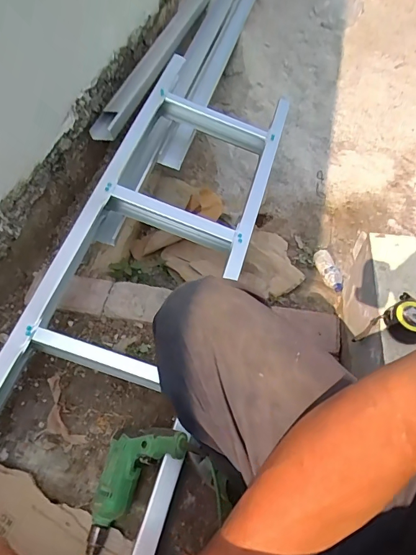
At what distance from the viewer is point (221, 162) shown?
1593mm

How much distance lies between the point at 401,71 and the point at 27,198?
6.159 ft

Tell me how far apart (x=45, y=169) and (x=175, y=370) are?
843 mm

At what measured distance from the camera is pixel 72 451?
807 millimetres

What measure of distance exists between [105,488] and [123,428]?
0.125m

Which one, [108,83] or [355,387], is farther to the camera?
[108,83]

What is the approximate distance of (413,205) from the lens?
149.2 cm

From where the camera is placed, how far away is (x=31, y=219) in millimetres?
1045

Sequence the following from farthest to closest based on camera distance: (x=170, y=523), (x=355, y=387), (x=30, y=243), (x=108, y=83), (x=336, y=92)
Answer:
(x=336, y=92), (x=108, y=83), (x=30, y=243), (x=170, y=523), (x=355, y=387)

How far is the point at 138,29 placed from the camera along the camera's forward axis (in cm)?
140.2

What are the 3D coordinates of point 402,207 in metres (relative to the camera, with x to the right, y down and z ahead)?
(0.749, -0.271, 1.492)

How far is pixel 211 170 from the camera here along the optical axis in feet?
5.070

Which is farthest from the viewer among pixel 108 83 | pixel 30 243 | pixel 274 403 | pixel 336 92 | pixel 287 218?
pixel 336 92

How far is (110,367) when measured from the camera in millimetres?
802

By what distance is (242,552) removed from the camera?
316mm

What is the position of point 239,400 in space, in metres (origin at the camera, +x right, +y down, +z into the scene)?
(0.033, 0.127, 0.398)

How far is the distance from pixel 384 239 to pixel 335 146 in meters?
1.050

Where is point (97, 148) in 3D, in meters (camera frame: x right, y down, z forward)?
(-0.356, -0.416, 1.251)

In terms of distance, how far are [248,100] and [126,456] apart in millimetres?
1386

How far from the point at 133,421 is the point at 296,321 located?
0.445 metres

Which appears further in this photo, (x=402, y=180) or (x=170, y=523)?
(x=402, y=180)

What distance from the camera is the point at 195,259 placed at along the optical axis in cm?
130.0

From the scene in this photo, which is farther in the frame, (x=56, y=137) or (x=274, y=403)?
(x=56, y=137)
